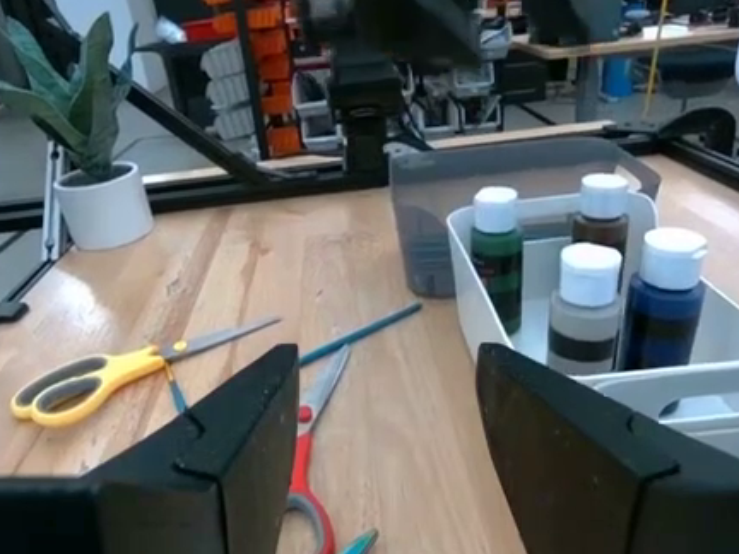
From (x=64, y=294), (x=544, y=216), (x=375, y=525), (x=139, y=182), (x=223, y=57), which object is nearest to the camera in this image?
(x=375, y=525)

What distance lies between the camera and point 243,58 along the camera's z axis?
105.34 inches

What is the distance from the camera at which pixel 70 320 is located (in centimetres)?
46.4

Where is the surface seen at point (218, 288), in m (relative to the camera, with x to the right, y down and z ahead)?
(-0.140, 0.010, 0.497)

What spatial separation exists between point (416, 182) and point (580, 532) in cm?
44.8

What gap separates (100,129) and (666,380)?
559mm

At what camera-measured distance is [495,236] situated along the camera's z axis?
358 mm

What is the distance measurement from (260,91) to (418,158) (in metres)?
2.424

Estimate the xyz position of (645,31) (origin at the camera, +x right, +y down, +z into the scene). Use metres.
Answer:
(1.161, -1.039, 2.391)

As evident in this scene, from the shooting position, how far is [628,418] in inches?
2.95

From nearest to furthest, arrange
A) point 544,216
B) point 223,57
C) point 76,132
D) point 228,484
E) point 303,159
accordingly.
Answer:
point 228,484, point 544,216, point 76,132, point 303,159, point 223,57

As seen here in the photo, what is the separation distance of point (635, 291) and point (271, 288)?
29.8 cm

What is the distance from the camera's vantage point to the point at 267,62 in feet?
8.739

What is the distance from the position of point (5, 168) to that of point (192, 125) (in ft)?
11.785

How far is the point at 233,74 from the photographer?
9.196 feet

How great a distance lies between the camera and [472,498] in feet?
0.909

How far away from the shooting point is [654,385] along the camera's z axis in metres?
0.225

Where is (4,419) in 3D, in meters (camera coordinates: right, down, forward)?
(-0.246, 0.096, 0.352)

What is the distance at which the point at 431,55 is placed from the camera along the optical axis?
26.8 centimetres

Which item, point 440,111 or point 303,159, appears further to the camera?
point 440,111

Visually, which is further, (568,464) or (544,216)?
(544,216)

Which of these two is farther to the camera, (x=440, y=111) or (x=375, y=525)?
(x=440, y=111)

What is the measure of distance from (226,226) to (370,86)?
9.20 inches
